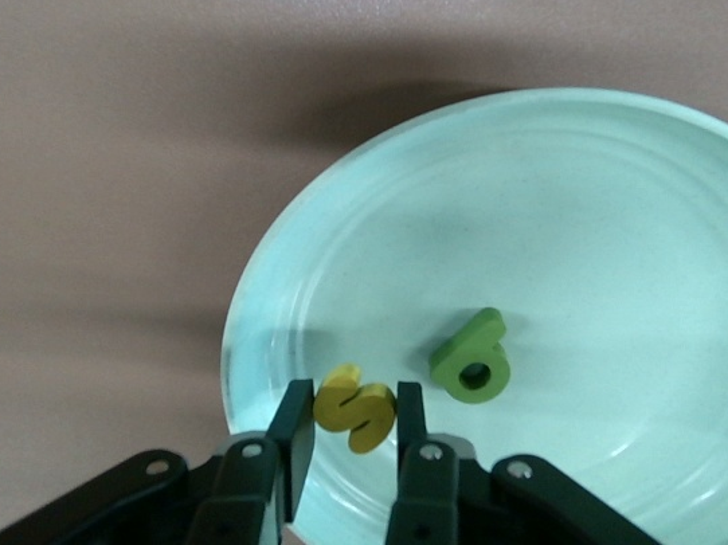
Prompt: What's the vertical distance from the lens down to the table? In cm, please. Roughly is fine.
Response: 16

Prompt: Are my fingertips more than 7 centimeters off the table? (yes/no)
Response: no

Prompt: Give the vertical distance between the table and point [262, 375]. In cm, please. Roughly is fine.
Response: 2

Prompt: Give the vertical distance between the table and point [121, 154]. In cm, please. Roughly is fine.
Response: 0

